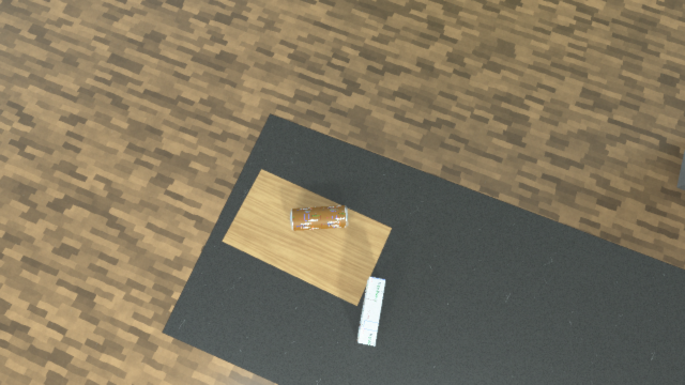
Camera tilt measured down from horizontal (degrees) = 74
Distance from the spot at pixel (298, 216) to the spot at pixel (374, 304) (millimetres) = 265
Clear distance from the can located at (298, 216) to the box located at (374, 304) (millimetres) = 132
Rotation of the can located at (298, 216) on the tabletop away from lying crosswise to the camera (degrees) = 4
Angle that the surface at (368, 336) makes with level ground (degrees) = 0
